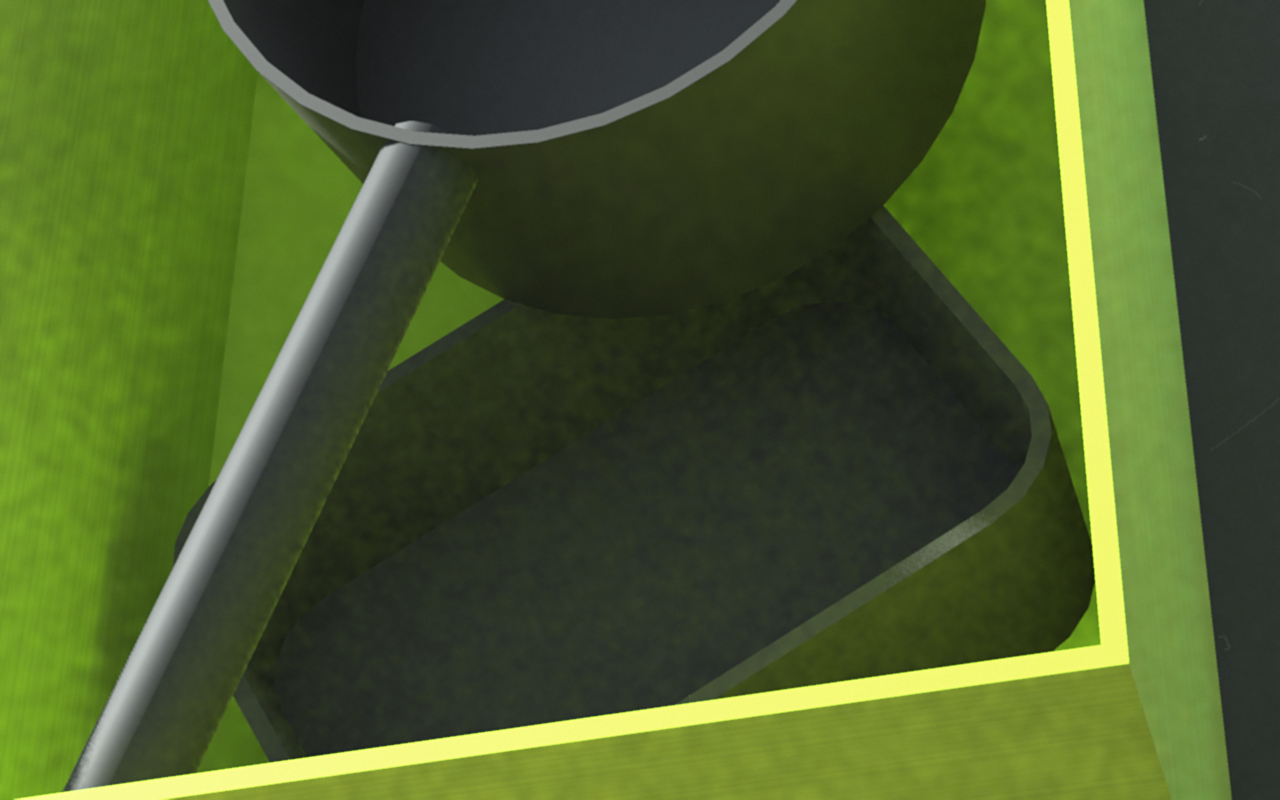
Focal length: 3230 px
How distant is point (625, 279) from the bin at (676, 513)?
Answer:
76 mm.
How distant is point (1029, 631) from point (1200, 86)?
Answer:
179 mm.
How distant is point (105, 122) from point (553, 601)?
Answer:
169 mm.
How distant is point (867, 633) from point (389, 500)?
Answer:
149 mm.
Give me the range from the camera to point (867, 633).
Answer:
706 mm.
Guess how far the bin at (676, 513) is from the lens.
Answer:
797 mm.
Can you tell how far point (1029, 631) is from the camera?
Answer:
736 mm.
